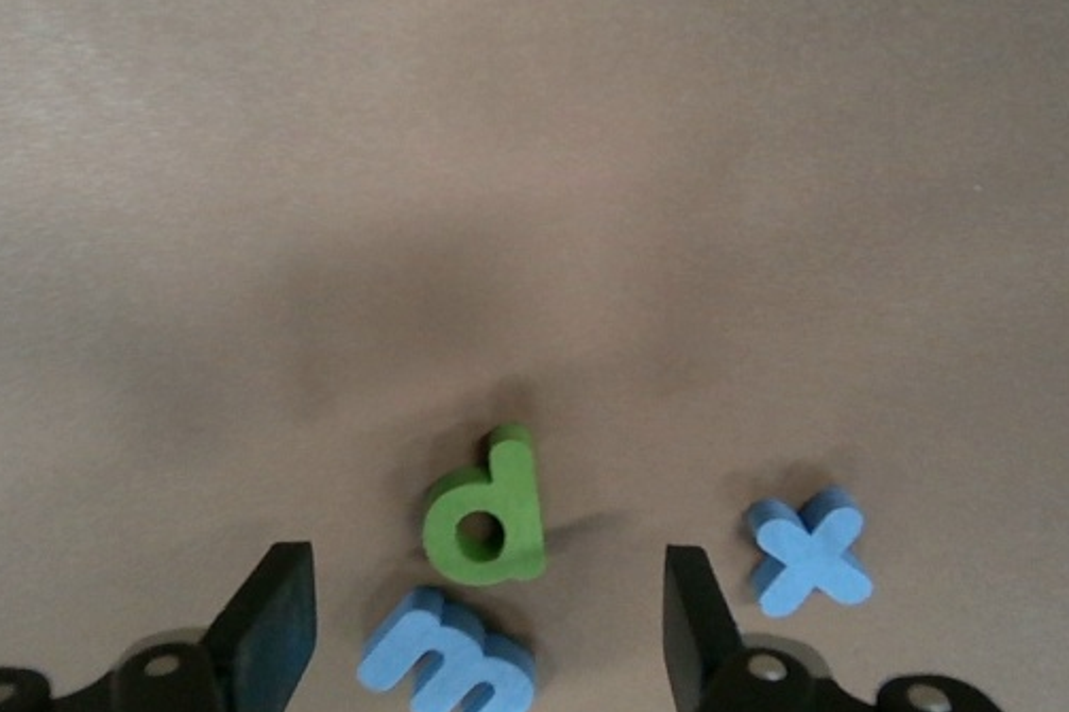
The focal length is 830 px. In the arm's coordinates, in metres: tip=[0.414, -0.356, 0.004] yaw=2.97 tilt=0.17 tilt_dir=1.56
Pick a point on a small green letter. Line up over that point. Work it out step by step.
Small green letter: at (500, 489)
Spot straight below the gripper: (487, 590)
Error right in the image: about 0.003 m
Error up in the image: about 0.024 m
Image right, in the arm's axes = (cos(yaw), sin(yaw)) = (cos(2.97), sin(2.97)) = (-0.985, 0.171)
Image up, in the arm's axes = (-sin(yaw), cos(yaw)) = (-0.171, -0.985)
Move = error right * image right + error up * image up = 0.003 * (-0.985, 0.171) + 0.024 * (-0.171, -0.985) = (-0.007, -0.023) m
Target = tip + move = (0.414, -0.356) + (-0.007, -0.023) = (0.407, -0.379) m
Distance to move = sqrt((-0.007)^2 + (-0.023)^2) = 0.024 m
Lined up already (within 0.02 m)? 0.024 >= 0.02, so no
